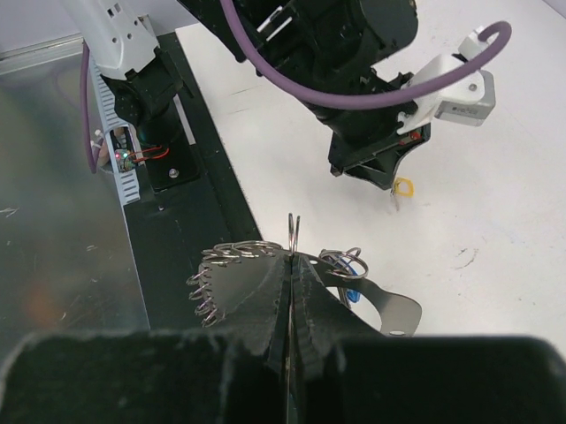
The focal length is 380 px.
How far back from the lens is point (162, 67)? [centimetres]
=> Around 49.6 cm
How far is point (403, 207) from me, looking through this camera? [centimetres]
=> Around 52.4 cm
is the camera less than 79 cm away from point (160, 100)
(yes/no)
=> Yes
